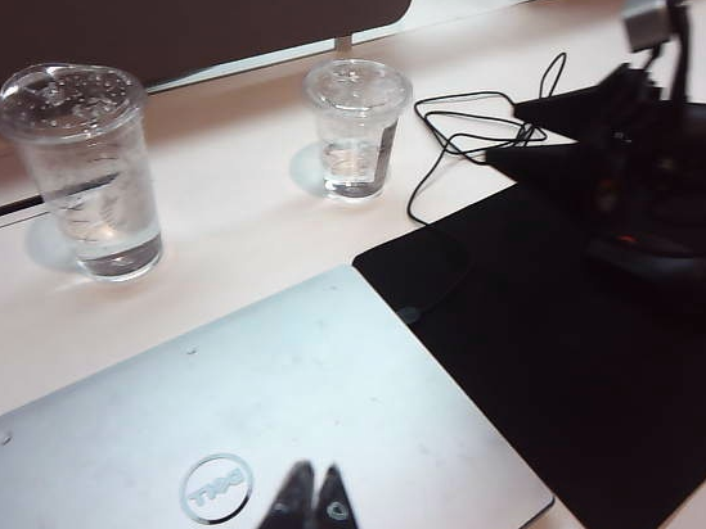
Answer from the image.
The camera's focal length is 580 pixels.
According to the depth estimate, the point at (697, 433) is 15 inches from the camera.
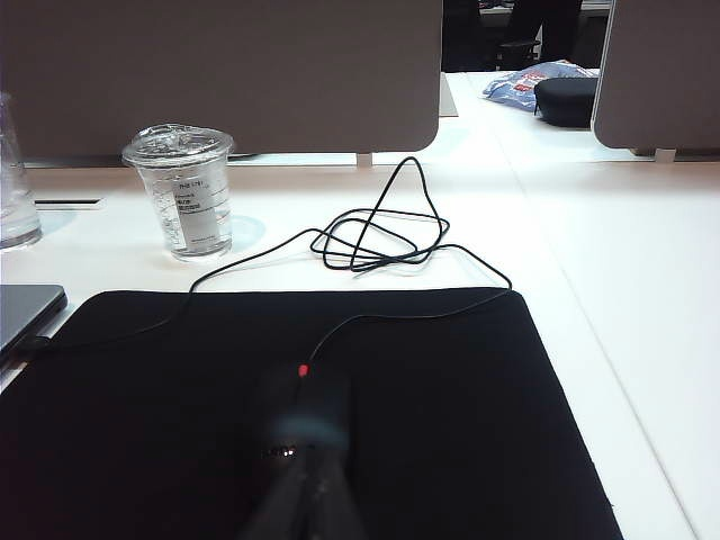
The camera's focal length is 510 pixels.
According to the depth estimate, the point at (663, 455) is 11 inches from the camera.
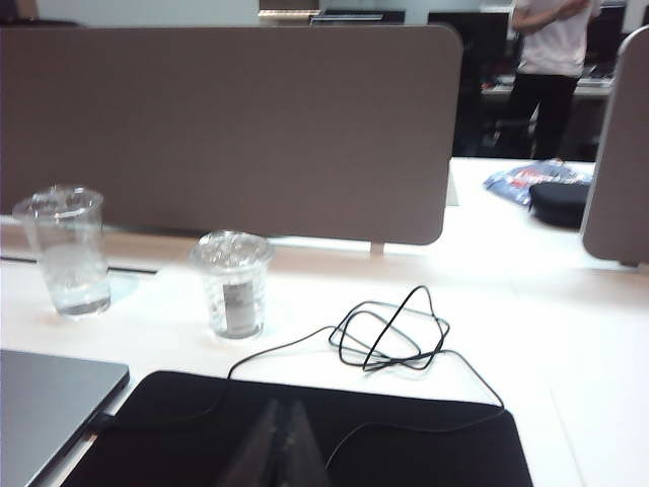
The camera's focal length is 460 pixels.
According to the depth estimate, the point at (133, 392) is 18 inches from the camera.
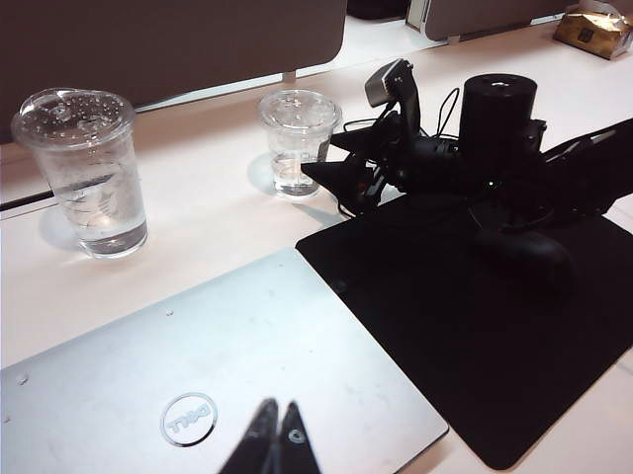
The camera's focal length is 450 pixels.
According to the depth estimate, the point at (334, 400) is 14 inches from the camera.
